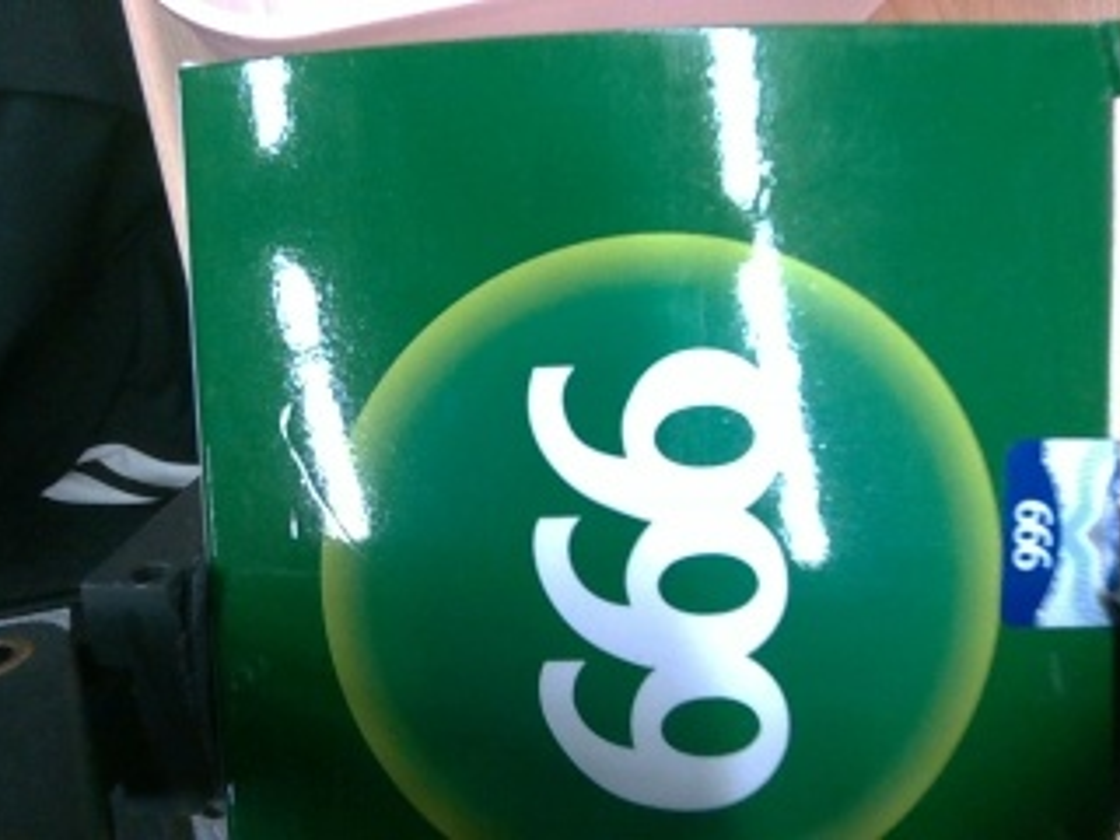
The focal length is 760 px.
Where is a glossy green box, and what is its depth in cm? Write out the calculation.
Pixel: (652, 288)
Endpoints: (206, 434), (1105, 430)
Size in pixels = √((1105 - 206)² + (434 - 430)²) = 899 px
Physical size ≈ 7.6 cm
Depth = focal length × physical size / size in pixels = 760 × 7.6 / 899 = 6.4 cm
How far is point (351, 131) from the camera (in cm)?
6.3
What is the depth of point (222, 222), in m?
0.07
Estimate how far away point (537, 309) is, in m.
0.06
